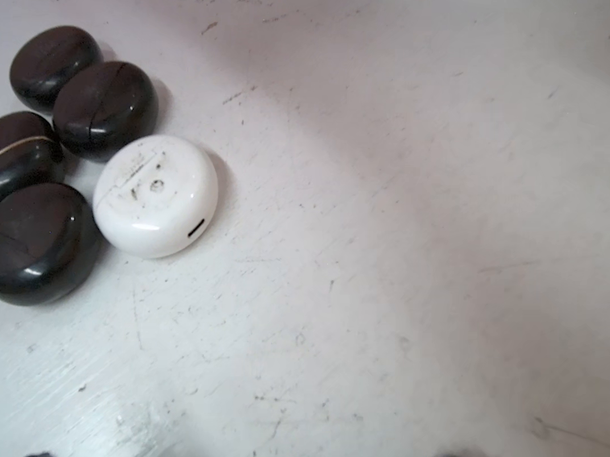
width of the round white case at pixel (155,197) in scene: 1.9 inches
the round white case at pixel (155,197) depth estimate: 5.4 inches
